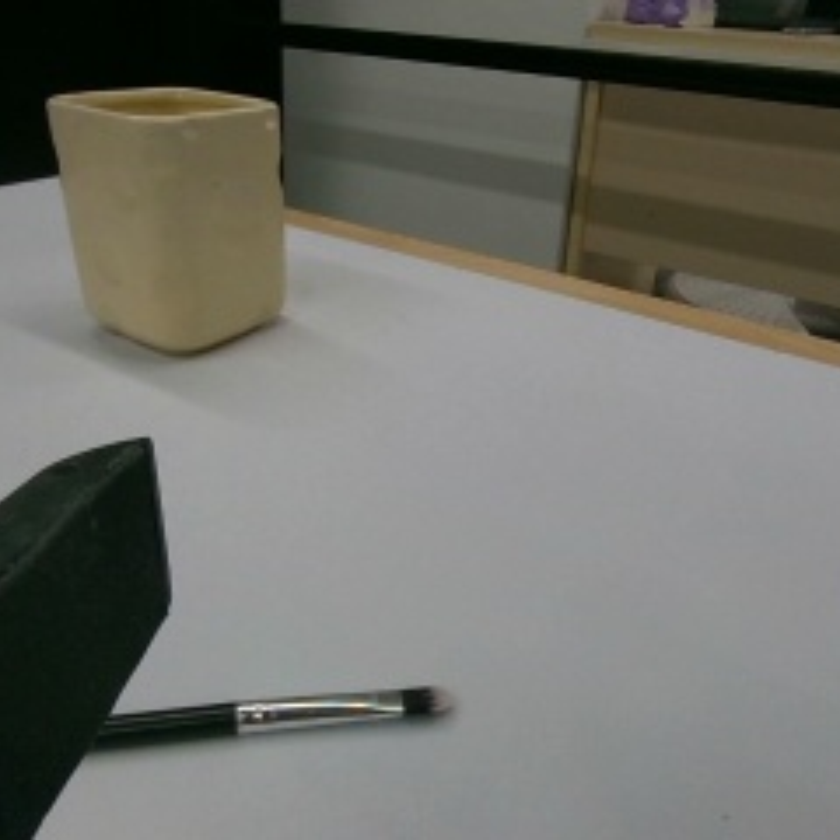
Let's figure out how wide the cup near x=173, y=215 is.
9.7 cm
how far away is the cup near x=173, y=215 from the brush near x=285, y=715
22.5 cm
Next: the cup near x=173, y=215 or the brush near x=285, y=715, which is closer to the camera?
the brush
